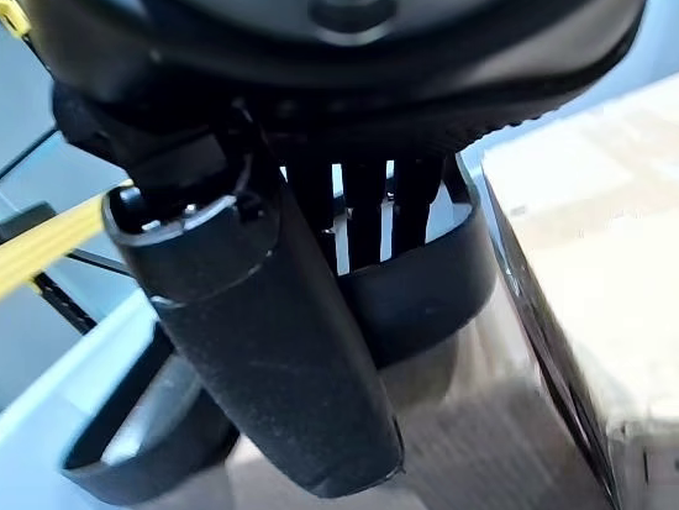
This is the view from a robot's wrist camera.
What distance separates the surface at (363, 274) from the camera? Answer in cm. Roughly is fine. Estimated at 9 cm.
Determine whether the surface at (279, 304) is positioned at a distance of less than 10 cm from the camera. Yes
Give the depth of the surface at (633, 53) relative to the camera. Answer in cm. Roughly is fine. 33 cm, roughly.
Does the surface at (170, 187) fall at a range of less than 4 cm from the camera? No
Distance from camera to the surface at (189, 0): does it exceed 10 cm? No
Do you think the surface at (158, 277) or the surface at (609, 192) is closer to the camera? The surface at (158, 277) is closer.
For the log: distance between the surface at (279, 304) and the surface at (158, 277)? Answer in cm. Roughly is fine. Looks like 2 cm.
